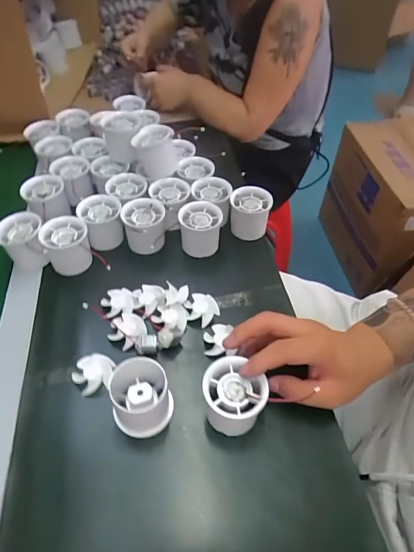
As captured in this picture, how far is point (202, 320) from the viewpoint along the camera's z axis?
439mm

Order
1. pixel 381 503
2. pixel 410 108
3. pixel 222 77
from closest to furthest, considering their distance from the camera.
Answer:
1. pixel 381 503
2. pixel 222 77
3. pixel 410 108

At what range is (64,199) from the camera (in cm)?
55.3

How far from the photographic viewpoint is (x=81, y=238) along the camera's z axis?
451 mm

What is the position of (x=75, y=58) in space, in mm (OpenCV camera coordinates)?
(-312, -515, 892)

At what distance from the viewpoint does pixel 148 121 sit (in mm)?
680

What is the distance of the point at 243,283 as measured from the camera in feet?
1.59

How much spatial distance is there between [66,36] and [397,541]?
3.620 feet

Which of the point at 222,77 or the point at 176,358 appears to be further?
the point at 222,77

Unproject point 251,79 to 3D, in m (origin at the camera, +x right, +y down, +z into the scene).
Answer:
(0.082, -0.363, 0.695)

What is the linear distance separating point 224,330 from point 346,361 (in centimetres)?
12.9

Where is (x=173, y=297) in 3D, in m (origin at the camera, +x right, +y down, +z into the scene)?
(-0.039, 0.025, 0.442)

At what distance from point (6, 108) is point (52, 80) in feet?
0.92

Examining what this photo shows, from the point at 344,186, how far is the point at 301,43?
78.4 cm

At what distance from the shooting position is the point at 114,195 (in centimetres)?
50.7

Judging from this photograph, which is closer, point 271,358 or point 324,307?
point 271,358

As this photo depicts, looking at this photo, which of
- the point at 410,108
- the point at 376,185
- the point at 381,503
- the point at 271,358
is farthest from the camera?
the point at 410,108

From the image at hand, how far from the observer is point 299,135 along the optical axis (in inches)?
35.20

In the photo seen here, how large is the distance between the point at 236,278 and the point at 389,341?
0.632 feet

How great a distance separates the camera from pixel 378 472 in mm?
411

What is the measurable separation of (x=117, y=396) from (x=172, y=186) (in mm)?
296

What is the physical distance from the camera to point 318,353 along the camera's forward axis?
339mm

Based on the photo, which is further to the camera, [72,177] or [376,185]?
[376,185]
